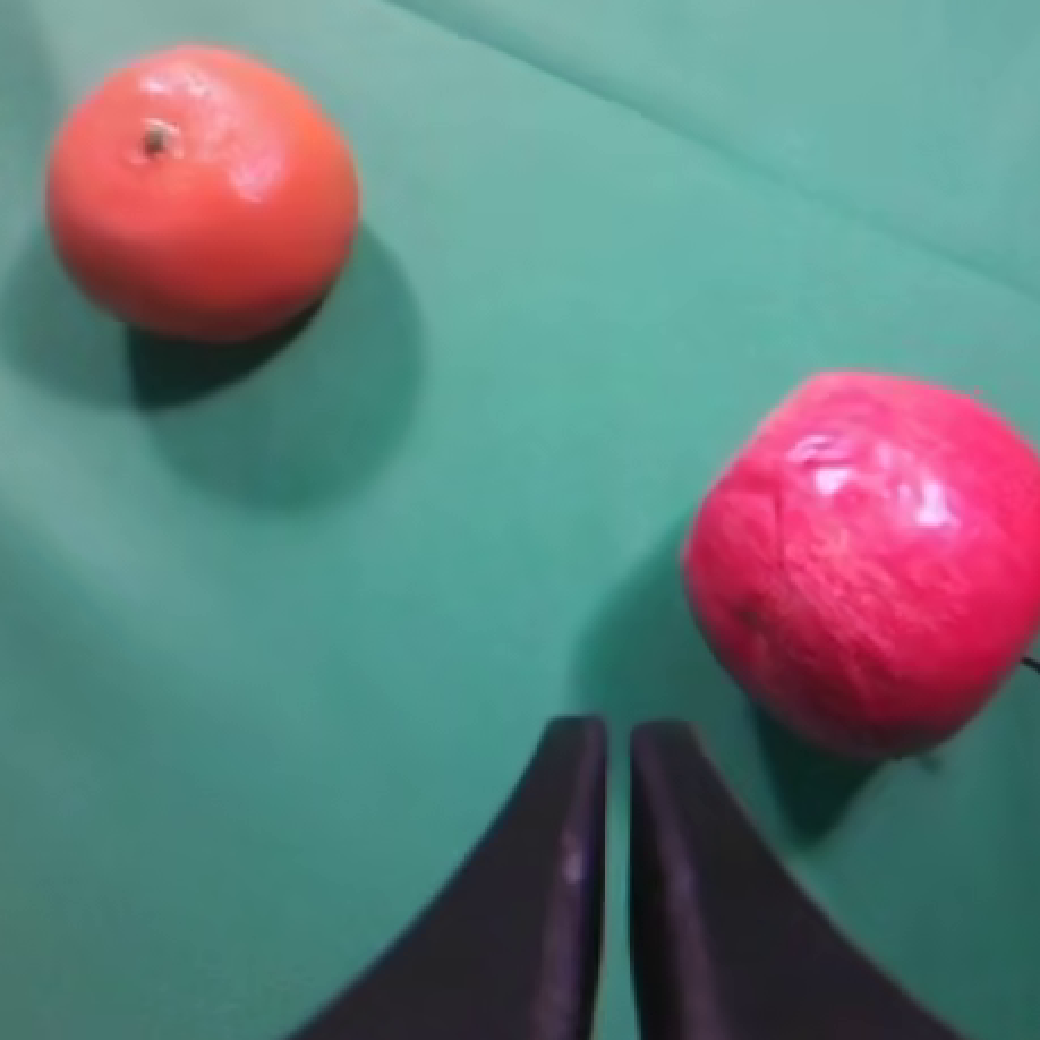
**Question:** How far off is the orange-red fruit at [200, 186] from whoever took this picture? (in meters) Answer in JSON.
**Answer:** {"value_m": 0.27}

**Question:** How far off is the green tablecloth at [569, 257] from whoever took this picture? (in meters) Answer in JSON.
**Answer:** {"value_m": 0.32}

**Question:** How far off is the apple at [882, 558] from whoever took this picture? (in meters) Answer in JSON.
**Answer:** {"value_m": 0.21}

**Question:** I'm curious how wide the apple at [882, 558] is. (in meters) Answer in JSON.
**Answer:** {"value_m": 0.07}

